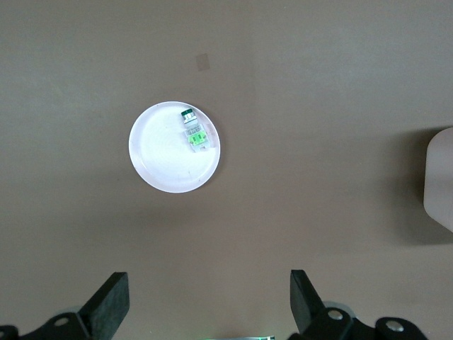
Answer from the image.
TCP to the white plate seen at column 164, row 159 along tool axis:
412 mm.
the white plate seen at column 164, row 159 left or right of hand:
Left.
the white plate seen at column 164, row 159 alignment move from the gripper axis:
Left: 124 mm, up: 54 mm.
